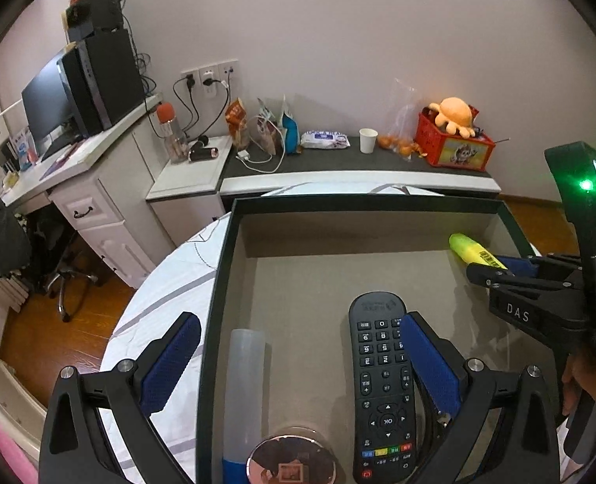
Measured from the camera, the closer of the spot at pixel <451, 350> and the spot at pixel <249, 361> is the spot at pixel <451, 350>.
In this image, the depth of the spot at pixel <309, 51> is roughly 0.709 m.
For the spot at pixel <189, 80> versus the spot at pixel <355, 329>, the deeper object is the spot at pixel <189, 80>.
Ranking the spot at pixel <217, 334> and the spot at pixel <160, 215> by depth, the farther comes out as the spot at pixel <160, 215>.
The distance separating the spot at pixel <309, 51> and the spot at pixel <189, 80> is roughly 0.491 m.
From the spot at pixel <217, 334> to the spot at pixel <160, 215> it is 0.862 m.
